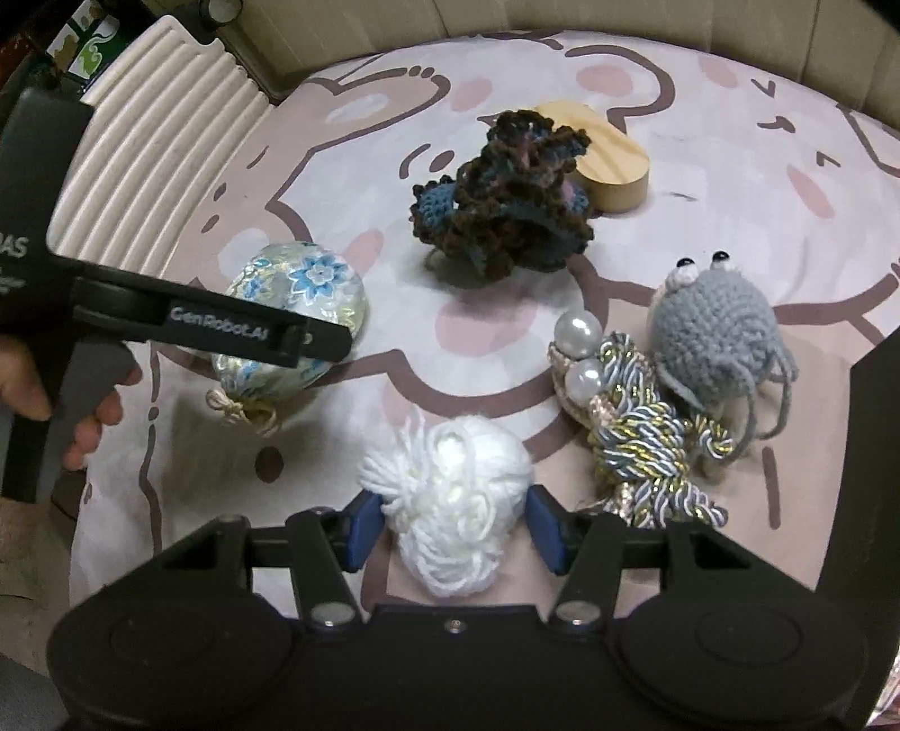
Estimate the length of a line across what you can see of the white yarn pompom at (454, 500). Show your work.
Physical span ≈ 5.0 cm
Endpoints: (395, 533), (530, 459)
Apparent span = sqrt((530 - 395)^2 + (533 - 459)^2) = 154 px
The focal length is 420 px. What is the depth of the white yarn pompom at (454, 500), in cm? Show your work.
Distance = focal length * physical span / apparent span = 420 * 5.0 / 154 = 13.6 cm
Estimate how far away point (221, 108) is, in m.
0.330
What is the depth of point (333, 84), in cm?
34.3
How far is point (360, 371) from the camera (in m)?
0.212
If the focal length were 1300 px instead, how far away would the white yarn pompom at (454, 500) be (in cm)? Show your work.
Distance = focal length * physical span / apparent span = 1300 * 5.0 / 154 = 42.2 cm
